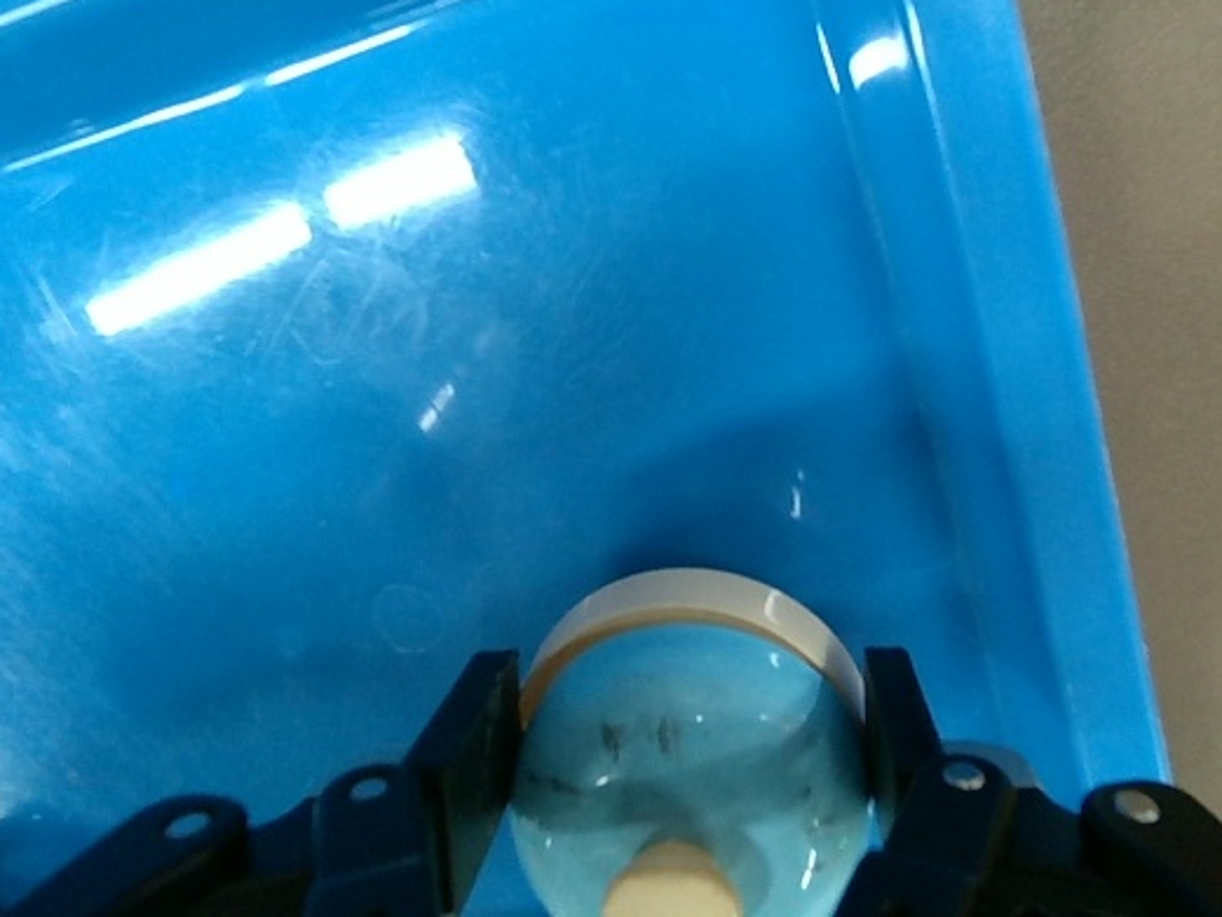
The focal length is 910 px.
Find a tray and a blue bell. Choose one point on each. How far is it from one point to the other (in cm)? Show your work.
Tray: pixel (1026, 331), depth ≈ 12.8 cm
Blue bell: pixel (686, 730), depth ≈ 13.3 cm
Offset across the image ≈ 7.6 cm
Depth offset = 13.3 - 12.8 = 0.5 cm
Total distance = sqrt(offset across the image^2 + depth offset^2) = sqrt(7.6^2 + 0.5^2) = 7.6 cm
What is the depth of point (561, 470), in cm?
17.5
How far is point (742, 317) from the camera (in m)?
0.161
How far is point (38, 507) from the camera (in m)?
0.190
